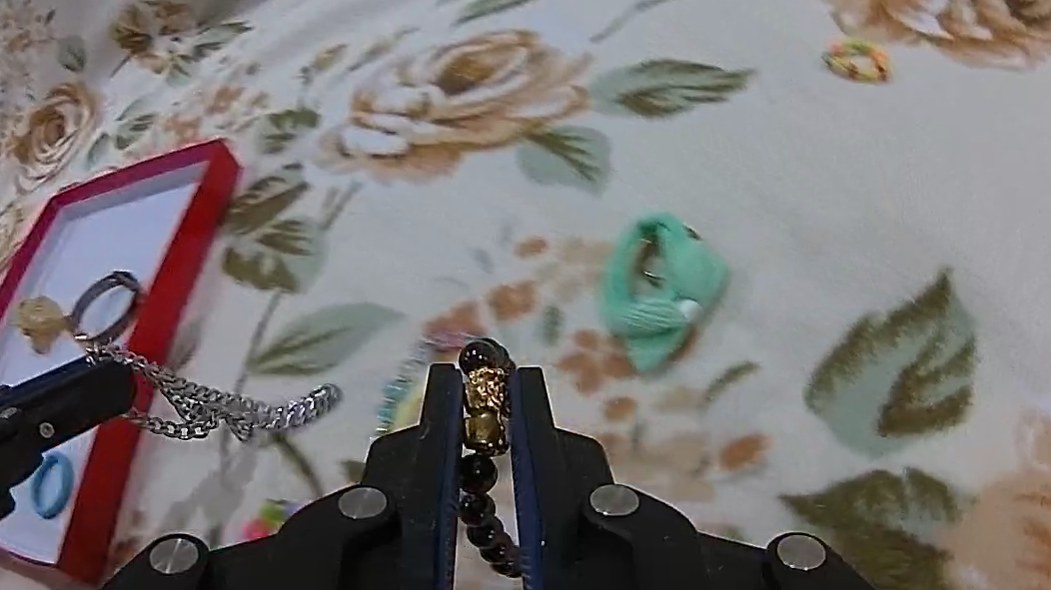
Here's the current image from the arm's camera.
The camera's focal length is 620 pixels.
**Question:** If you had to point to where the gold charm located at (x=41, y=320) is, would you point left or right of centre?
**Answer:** Left

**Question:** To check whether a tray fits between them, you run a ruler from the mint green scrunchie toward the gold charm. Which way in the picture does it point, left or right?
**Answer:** Left

